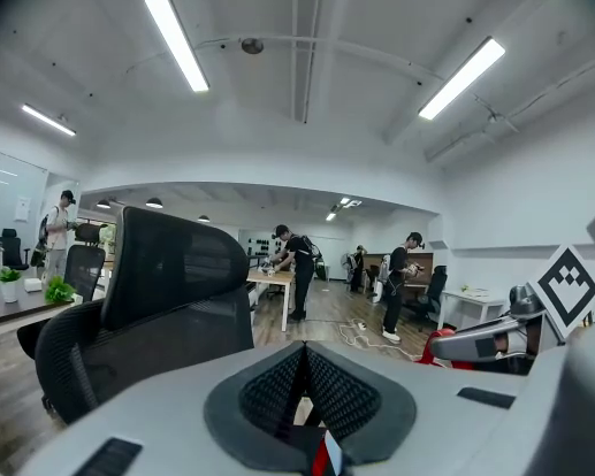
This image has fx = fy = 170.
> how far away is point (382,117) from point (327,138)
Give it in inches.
Somewhere around 39.6 inches.
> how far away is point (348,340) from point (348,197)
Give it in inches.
Somewhere around 88.1 inches.
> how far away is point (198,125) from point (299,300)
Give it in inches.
Somewhere around 145.1 inches.
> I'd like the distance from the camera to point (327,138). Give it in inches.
The camera is 111.2 inches from point (327,138).
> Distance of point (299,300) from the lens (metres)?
About 2.703 metres.
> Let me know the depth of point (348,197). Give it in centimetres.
Somewhere near 282.4 centimetres.
